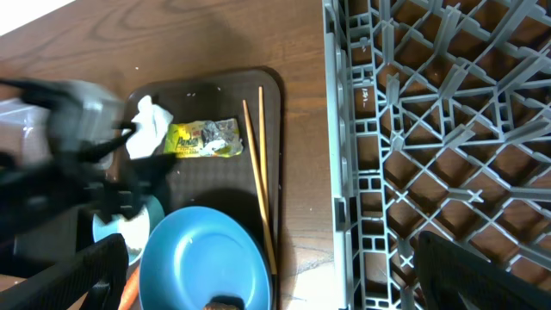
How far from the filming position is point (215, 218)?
1.227 ft

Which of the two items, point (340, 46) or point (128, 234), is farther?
point (128, 234)

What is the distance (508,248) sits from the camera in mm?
273

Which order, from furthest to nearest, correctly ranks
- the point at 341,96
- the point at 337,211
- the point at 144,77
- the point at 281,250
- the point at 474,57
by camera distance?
the point at 144,77 > the point at 281,250 > the point at 474,57 > the point at 341,96 > the point at 337,211

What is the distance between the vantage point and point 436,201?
0.992ft

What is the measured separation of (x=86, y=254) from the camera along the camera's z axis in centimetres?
7.3

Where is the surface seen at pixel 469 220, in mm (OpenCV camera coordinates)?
(206, 71, 290)

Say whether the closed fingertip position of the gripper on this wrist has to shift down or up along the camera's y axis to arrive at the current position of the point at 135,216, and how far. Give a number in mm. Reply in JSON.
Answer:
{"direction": "down", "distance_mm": 32}

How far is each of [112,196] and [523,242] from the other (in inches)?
15.84

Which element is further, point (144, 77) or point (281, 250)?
point (144, 77)

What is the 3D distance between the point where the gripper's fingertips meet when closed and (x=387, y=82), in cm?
21.6

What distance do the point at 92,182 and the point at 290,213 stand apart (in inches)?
8.95

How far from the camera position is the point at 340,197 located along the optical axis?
0.820 feet

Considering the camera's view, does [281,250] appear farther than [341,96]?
Yes

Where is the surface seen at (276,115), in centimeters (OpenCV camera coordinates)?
(0.5, -5.2, 38.6)

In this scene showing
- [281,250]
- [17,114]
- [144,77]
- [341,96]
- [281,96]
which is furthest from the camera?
[17,114]

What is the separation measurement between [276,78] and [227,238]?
23.7cm

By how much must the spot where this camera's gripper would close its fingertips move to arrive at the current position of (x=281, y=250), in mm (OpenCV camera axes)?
(11, 93, 274)

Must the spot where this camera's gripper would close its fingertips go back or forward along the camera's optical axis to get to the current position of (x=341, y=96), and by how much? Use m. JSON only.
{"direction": "forward", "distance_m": 0.183}

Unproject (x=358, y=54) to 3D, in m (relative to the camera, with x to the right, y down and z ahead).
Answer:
(0.107, -0.123, 0.346)

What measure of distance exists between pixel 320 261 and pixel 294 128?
174 millimetres

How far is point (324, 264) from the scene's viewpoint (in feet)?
1.136

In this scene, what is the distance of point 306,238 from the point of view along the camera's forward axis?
358mm

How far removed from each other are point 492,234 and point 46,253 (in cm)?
73.0

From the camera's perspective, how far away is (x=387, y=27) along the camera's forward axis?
0.835 ft

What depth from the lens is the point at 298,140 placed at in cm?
37.6

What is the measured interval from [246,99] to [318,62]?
0.114 metres
